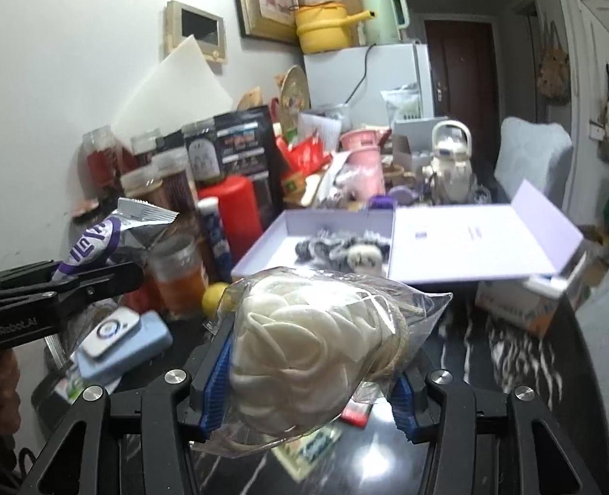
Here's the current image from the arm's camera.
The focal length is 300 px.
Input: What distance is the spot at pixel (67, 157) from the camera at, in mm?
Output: About 371 mm
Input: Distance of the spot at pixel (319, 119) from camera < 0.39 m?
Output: No
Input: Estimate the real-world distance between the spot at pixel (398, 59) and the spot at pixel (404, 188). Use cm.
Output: About 72.5 cm
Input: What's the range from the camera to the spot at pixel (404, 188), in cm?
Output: About 56.7 cm
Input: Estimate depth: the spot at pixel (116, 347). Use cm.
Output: About 33.0 cm
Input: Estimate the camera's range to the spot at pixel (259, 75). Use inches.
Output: About 35.9 in
